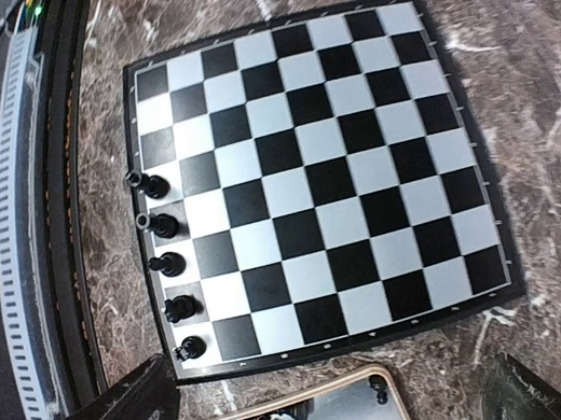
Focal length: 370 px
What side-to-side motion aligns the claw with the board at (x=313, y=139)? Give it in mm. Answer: left: 13
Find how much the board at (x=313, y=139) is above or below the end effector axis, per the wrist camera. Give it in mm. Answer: up: 6
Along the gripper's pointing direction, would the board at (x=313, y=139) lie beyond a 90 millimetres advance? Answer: Yes.
